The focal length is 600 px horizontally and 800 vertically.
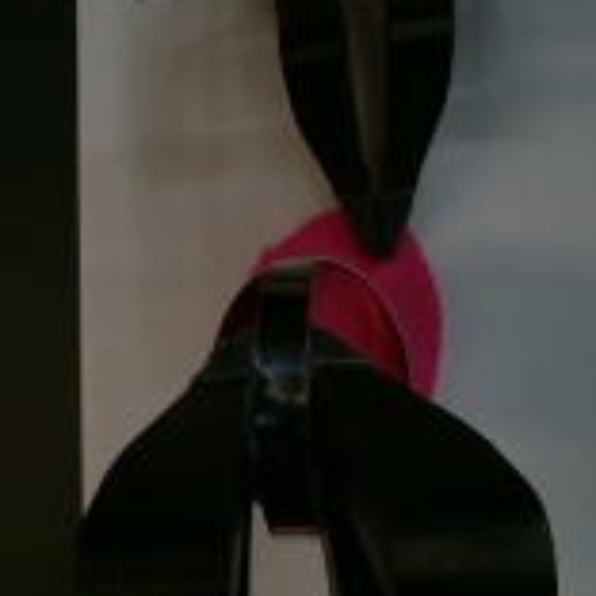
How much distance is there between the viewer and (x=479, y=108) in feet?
0.76

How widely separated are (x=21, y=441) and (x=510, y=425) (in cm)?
19.7

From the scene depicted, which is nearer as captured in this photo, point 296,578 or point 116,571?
point 116,571

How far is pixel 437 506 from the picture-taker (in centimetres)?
7.6

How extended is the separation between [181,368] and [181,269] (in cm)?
3.0

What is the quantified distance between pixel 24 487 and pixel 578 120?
0.24 m

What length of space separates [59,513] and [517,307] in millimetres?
192

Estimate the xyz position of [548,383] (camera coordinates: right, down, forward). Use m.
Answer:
(0.089, 0.023, 0.223)

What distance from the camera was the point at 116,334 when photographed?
244 mm

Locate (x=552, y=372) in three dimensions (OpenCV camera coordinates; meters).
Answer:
(0.090, 0.020, 0.223)

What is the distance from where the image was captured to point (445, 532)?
0.07 meters

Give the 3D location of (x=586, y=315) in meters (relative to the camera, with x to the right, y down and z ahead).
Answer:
(0.102, 0.005, 0.223)

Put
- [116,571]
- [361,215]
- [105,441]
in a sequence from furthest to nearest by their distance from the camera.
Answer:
[105,441], [361,215], [116,571]

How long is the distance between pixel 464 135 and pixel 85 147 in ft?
0.51

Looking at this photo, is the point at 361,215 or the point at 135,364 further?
the point at 135,364

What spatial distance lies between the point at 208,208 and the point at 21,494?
12.2 cm

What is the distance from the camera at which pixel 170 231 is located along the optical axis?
0.799 ft

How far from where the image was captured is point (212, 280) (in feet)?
0.79

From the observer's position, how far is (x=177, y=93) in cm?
24.6

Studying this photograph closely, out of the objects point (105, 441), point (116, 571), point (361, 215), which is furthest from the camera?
point (105, 441)

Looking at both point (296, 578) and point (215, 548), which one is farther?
point (296, 578)

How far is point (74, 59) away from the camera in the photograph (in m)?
0.25

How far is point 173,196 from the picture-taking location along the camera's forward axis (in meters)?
0.24
